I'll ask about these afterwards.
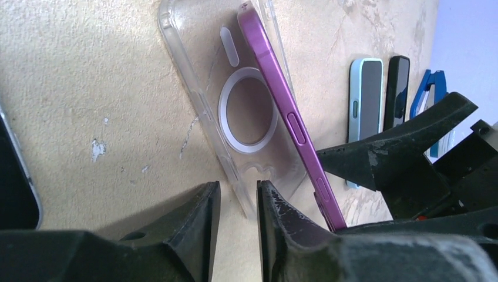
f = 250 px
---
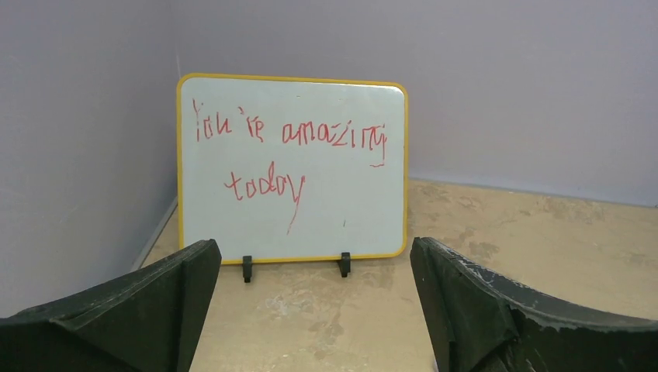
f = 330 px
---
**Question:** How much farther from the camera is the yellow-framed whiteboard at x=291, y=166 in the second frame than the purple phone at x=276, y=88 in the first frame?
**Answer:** 394 mm

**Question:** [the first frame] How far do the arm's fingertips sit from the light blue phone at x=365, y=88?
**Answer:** 204 mm

